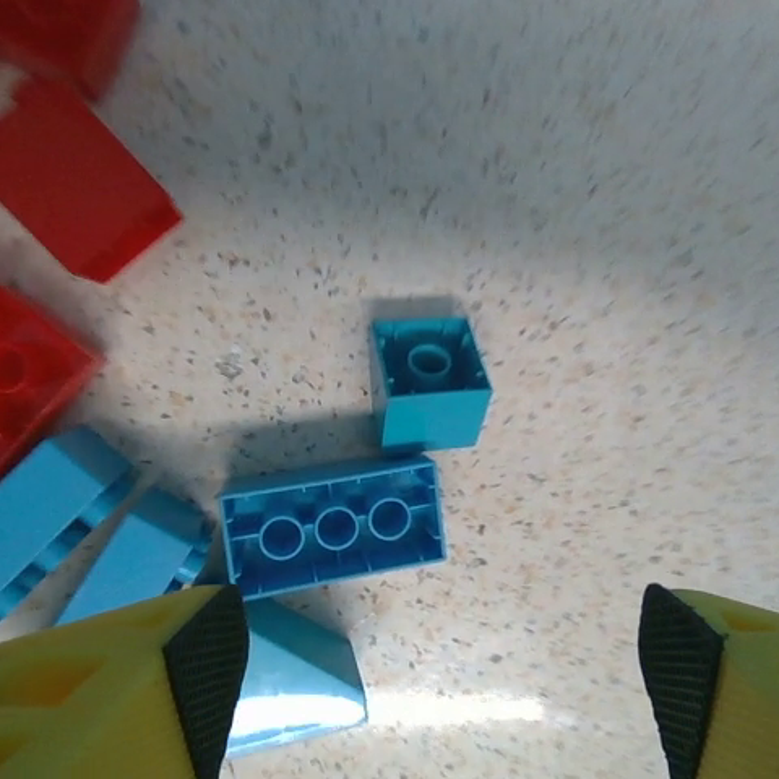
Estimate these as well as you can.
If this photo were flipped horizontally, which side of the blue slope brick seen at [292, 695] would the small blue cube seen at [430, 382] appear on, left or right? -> left
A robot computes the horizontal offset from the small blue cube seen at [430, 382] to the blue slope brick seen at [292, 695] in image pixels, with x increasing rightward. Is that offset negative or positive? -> negative
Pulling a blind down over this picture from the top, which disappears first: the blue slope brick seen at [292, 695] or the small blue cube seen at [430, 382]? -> the small blue cube
